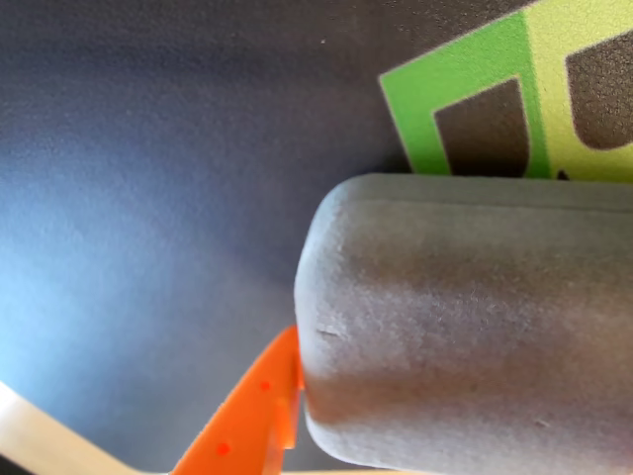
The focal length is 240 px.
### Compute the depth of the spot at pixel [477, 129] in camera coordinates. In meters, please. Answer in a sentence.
The distance from the camera to the spot at pixel [477, 129] is 0.099 meters.

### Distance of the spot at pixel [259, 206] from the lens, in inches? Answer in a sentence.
From where the picture was taken, the spot at pixel [259, 206] is about 5.1 inches away.

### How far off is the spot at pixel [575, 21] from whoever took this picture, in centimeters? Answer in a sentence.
Relative to the camera, the spot at pixel [575, 21] sits at a depth of 7.9 centimeters.

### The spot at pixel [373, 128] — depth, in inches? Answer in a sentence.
From the viewpoint of this photo, the spot at pixel [373, 128] is 4.1 inches away.

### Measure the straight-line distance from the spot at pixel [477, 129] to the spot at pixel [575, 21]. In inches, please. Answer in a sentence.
The direct distance between the spot at pixel [477, 129] and the spot at pixel [575, 21] works out to 1.7 inches.

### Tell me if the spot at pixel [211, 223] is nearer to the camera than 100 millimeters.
No

